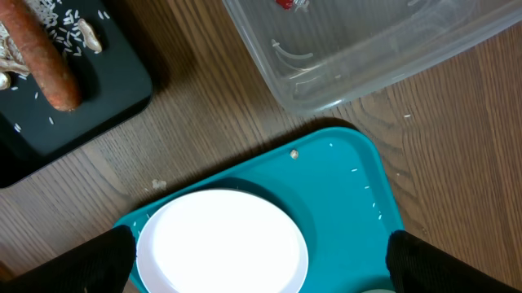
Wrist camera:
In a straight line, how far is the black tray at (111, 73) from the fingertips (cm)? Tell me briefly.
About 22.2 cm.
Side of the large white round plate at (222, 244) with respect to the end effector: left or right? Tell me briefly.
Left, no doubt.
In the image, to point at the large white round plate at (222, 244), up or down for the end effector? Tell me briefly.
Down, in the camera frame.
